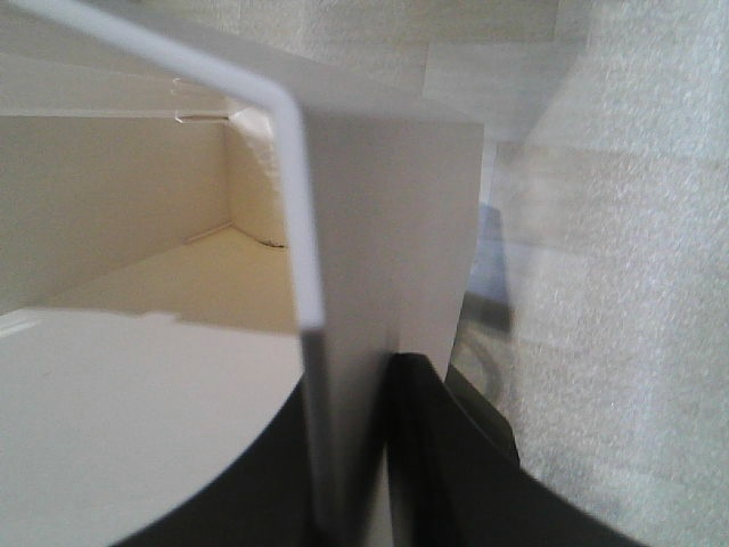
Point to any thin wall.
<376, 228>

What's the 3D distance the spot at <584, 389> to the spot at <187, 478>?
60.5 cm

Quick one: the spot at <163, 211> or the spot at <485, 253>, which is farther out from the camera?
the spot at <485, 253>

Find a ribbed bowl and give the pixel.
no ribbed bowl in this image

